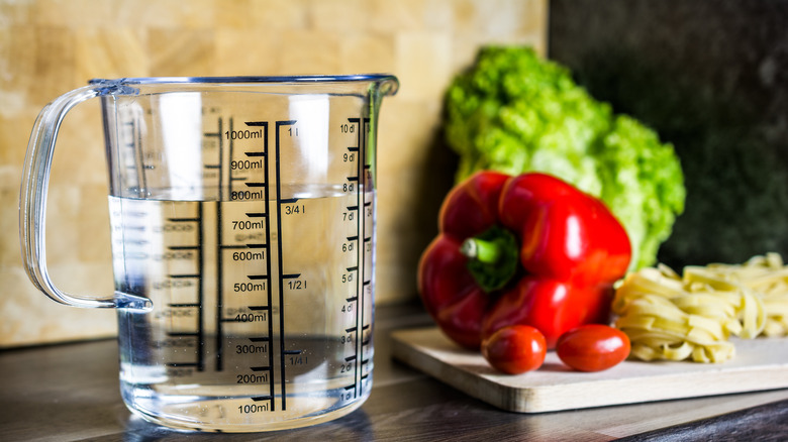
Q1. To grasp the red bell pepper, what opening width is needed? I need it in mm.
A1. Approximately 83 mm.

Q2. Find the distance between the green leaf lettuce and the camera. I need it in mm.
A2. Approximately 718 mm.

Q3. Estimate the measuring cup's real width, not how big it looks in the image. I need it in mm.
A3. Approximately 132 mm.

